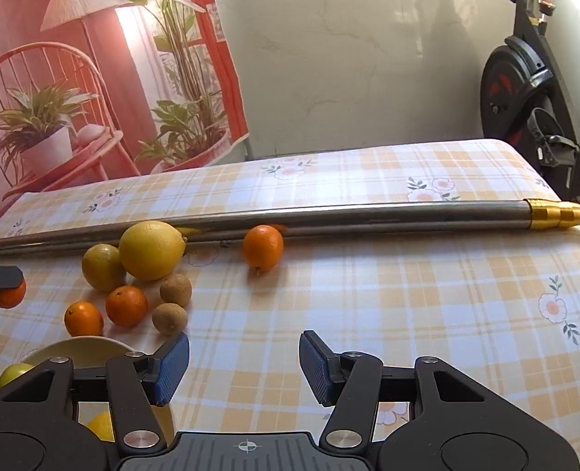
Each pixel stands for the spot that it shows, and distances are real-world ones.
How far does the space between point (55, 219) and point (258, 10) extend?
1.07 meters

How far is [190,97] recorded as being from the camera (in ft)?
3.32

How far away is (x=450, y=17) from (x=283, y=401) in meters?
1.43

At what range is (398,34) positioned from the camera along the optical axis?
1120 millimetres

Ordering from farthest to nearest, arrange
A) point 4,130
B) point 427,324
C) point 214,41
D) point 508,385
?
point 214,41 → point 4,130 → point 427,324 → point 508,385

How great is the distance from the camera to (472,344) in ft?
0.72

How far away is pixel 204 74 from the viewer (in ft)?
3.37

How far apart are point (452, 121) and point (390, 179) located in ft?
3.85

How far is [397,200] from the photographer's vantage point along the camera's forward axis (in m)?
0.36

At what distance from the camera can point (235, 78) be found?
3.756 ft

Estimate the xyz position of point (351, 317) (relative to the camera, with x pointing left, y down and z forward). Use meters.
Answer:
(-0.048, 0.062, 0.256)

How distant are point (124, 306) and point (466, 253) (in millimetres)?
305

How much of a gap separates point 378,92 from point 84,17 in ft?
3.54

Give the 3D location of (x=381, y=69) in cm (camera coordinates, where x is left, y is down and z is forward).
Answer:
(-37.2, -65.2, 121.6)

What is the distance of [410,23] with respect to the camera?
1086 millimetres

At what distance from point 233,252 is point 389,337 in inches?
6.72

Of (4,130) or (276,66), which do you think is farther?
(276,66)

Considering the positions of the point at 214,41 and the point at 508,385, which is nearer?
the point at 508,385

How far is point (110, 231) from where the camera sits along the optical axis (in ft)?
1.15

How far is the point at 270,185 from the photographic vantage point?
1.376ft

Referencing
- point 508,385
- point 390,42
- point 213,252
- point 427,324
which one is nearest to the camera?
point 508,385

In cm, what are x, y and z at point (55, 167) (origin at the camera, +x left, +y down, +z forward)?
(57.9, -18.4, 70.9)

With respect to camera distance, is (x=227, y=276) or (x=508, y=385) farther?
(x=227, y=276)
